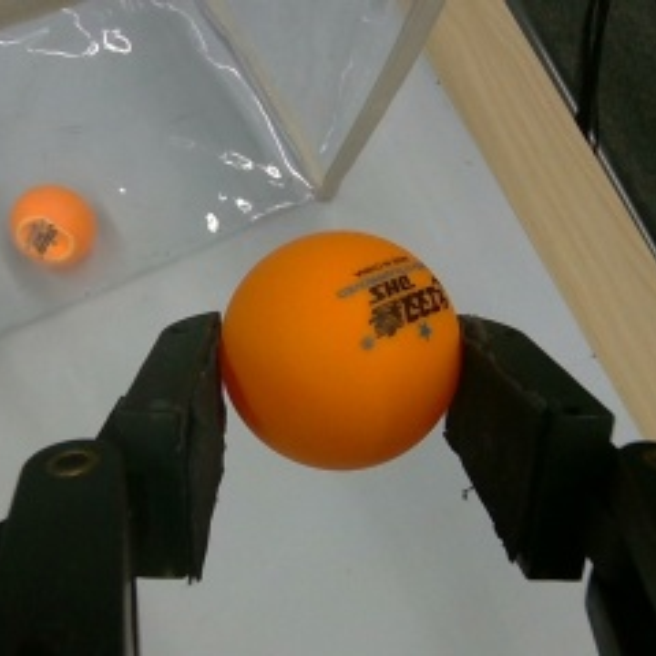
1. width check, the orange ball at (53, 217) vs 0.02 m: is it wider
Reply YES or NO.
YES
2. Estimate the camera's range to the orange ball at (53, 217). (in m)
0.278
